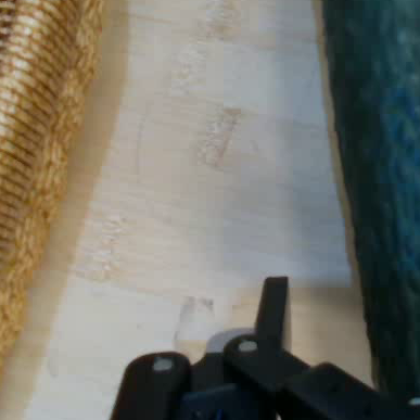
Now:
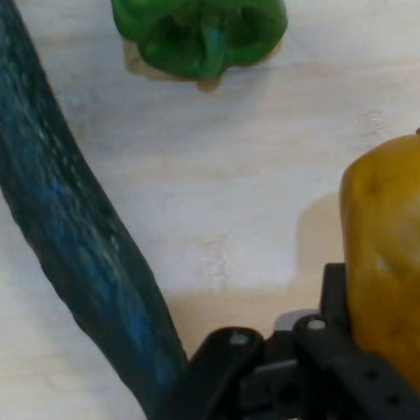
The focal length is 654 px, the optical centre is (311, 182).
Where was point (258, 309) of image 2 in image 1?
out of view
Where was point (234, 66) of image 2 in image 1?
out of view
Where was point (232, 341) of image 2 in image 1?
on the gripper
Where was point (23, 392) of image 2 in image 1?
out of view
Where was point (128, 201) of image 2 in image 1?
out of view
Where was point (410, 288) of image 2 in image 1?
out of view
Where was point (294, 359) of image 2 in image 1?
on the gripper
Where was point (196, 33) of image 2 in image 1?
out of view
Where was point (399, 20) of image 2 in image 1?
out of view
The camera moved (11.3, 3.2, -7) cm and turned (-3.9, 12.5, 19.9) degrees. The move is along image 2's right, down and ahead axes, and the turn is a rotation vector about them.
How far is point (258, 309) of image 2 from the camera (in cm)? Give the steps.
Match in image 1: out of view, so can't triangulate
Depth ≈ 26.9 cm
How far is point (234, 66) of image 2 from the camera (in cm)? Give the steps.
Match in image 1: out of view, so can't triangulate
Depth ≈ 28.6 cm
